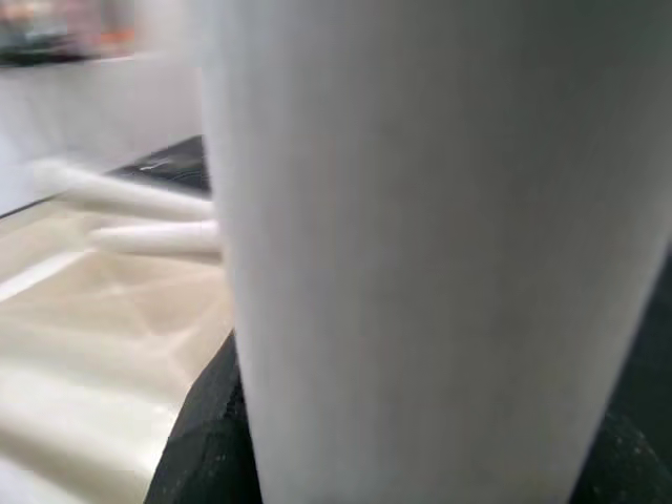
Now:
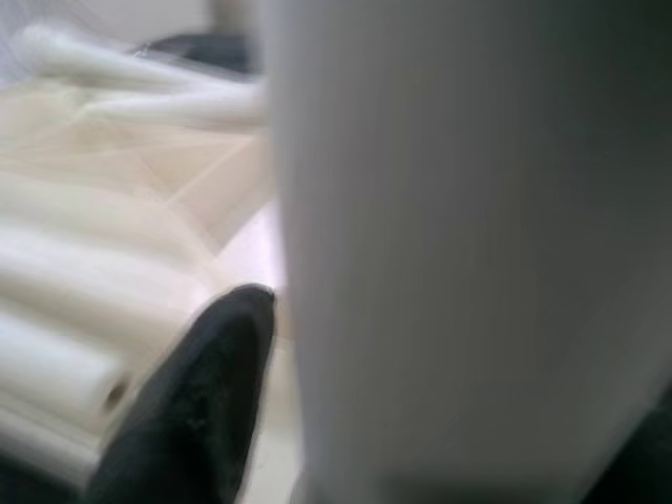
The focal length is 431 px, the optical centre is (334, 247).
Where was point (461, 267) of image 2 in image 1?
out of view
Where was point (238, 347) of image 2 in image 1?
on the gripper
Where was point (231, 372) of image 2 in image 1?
on the gripper
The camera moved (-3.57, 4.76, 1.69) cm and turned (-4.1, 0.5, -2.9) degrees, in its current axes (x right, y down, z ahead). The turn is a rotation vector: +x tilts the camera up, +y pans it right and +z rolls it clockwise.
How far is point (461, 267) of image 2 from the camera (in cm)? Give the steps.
Match in image 1: out of view, so can't triangulate
Depth by eye ≈ 5.2 cm
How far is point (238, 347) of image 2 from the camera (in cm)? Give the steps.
Match in image 1: it moves with the camera, so can't triangulate
Depth by eye ≈ 7.5 cm
